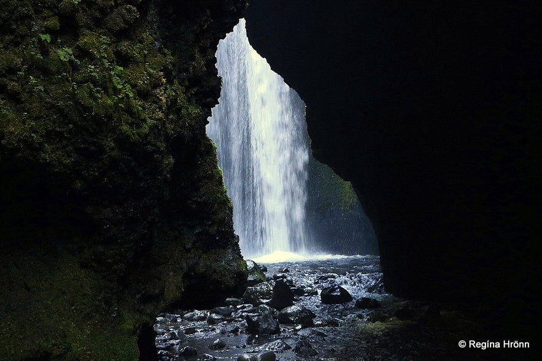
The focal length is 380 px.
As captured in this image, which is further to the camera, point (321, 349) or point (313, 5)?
point (313, 5)

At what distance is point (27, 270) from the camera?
3.31m

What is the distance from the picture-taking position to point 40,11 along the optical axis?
3488 millimetres

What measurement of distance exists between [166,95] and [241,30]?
32158 mm

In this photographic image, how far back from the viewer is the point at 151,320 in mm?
4160

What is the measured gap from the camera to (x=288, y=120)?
32531 millimetres

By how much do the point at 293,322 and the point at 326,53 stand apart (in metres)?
6.61

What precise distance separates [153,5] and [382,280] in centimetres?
1066

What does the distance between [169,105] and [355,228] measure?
24.6 metres

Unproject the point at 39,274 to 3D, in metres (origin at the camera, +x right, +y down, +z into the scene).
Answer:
(-2.06, 0.84, 3.35)

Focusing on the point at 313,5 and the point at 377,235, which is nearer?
the point at 313,5

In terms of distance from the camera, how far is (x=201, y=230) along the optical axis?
5.27 metres

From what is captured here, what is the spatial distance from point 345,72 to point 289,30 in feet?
6.19

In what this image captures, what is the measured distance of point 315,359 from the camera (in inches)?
233

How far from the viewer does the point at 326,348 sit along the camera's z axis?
6504 mm

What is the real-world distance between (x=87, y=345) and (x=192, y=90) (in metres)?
3.19

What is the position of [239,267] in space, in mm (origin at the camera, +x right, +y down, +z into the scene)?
(-455, 1244, 5371)

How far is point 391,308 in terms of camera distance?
29.2 ft

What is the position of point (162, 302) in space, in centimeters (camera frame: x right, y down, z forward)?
(-126, 142, 437)

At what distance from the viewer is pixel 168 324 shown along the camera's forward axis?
8.36 m

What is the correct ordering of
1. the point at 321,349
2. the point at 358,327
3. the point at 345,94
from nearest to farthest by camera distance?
the point at 321,349
the point at 358,327
the point at 345,94

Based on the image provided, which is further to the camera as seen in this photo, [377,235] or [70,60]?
[377,235]

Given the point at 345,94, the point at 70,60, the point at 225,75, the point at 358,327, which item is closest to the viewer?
the point at 70,60
